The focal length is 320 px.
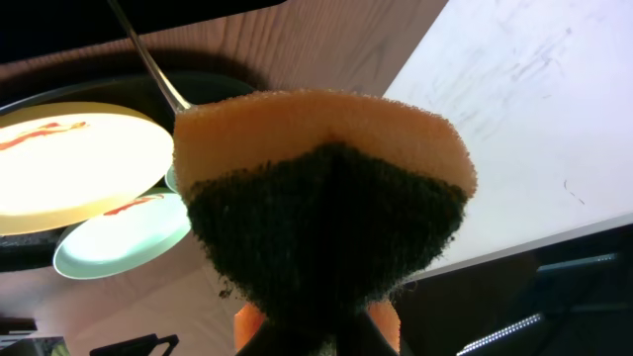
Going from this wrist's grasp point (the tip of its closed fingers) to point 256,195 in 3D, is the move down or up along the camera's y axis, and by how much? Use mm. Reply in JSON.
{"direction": "up", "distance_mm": 31}

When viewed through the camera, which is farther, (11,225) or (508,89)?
(508,89)

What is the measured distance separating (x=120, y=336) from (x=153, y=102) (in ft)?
3.088

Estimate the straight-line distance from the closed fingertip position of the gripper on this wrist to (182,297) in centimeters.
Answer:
106.2

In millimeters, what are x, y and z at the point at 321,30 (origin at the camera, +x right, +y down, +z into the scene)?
(3, -159, 344)

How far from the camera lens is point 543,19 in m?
0.363

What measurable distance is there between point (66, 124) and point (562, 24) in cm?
49.6

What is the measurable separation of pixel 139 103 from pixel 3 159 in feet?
0.354

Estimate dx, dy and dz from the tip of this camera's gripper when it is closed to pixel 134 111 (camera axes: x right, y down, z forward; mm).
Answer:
(-157, -91, 177)

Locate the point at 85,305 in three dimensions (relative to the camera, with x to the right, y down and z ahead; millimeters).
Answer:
(-535, 289, 728)

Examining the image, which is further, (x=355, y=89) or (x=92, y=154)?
(x=355, y=89)

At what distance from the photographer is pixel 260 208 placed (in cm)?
5.6

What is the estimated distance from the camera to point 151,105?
290mm

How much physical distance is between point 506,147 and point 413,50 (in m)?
0.209

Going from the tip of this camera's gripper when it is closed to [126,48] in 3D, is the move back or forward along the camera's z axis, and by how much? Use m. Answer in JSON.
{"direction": "forward", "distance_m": 0.138}

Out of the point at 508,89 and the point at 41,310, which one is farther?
the point at 41,310

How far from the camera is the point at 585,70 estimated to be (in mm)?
352

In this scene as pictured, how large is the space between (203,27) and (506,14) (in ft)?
1.177

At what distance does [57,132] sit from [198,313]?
903 millimetres

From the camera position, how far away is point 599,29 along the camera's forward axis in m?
0.329

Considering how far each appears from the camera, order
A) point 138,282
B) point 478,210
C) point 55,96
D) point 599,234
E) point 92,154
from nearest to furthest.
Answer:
point 55,96 → point 92,154 → point 599,234 → point 478,210 → point 138,282

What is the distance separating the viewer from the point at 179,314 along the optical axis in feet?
3.255

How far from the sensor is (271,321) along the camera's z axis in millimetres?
64

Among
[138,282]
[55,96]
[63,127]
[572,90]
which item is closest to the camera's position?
[55,96]

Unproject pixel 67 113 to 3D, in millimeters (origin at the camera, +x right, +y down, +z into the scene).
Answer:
(-184, -48, 232)

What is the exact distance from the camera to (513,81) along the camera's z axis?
1.364 ft

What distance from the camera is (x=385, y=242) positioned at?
6.0cm
